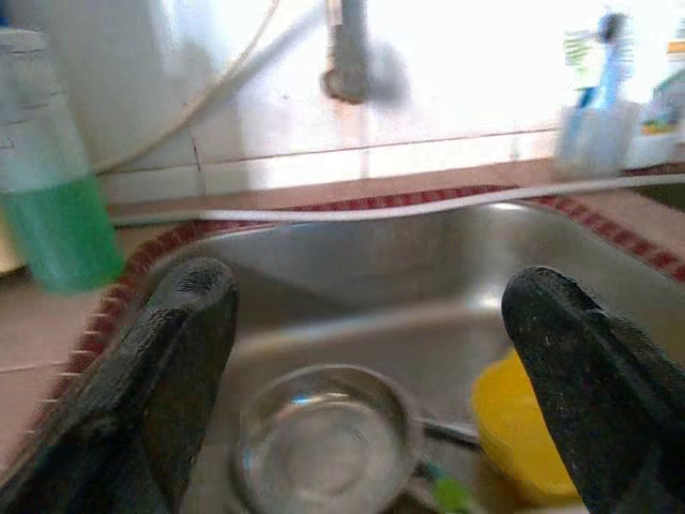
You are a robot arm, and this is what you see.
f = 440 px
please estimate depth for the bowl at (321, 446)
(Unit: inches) 14.7 inches
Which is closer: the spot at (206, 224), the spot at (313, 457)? the spot at (313, 457)
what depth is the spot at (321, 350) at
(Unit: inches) 18.3 inches
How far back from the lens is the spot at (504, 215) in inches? 17.4 inches
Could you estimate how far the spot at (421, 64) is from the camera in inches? 18.2 inches
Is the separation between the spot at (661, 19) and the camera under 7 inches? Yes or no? no
